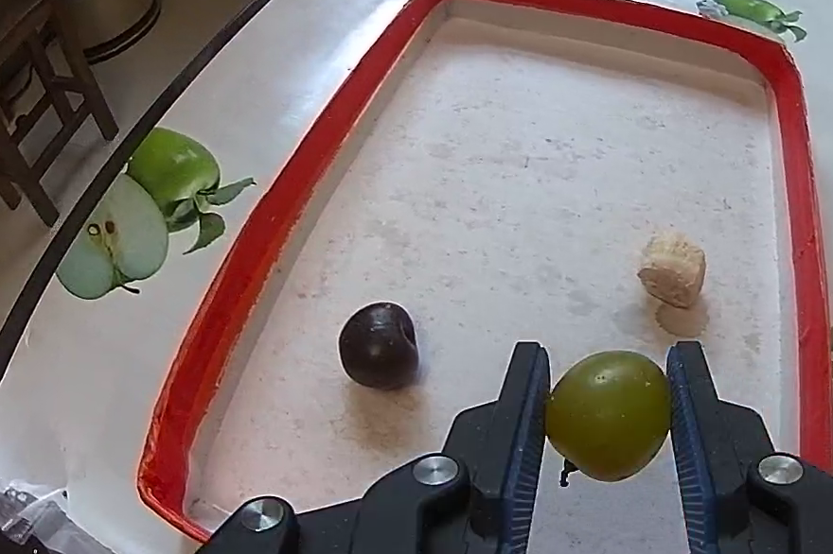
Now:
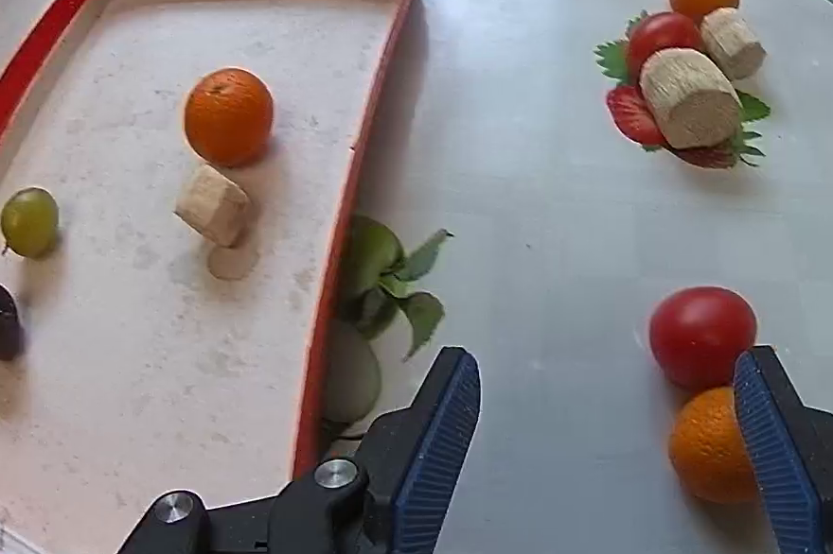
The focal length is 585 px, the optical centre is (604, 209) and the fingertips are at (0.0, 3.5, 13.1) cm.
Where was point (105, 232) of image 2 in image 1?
[521, 270]
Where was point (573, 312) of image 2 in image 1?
out of view
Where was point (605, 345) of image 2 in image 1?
out of view
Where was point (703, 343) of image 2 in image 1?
out of view
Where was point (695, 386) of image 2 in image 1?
out of view
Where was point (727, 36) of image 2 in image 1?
out of view
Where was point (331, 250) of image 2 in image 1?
[797, 321]
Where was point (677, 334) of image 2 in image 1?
out of view
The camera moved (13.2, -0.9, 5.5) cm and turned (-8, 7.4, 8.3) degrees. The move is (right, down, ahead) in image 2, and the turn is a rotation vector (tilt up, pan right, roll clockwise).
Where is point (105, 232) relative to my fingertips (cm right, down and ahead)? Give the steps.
Match in image 1: (521, 270)
Lens distortion: too large to triangulate
Depth by eye ≈ 16.3 cm
Right of the camera ≈ -19.1 cm
Down from the camera ≈ 0.9 cm
From the fingertips = (right, down, depth) - fingertips = (-19.1, 0.9, 16.3) - (0.0, 3.5, 13.1) = (-19.1, -2.6, 3.2) cm
Is that point where the fingertips would close? no
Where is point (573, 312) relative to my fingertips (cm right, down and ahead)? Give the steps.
Match in image 1: out of view, so can't triangulate
Depth by eye ≈ 18.8 cm
Right of the camera = (x - centre x) × depth / focal length = (573 - 604) × 18.8 / 585 = -1.0 cm
Down from the camera = (y - centre y) × depth / focal length = (312 - 209) × 18.8 / 585 = 3.3 cm
From the fingertips = (right, down, depth) - fingertips = (-1.0, 3.3, 18.8) - (0.0, 3.5, 13.1) = (-1.0, -0.2, 5.7) cm
Is that point where the fingertips would close? no
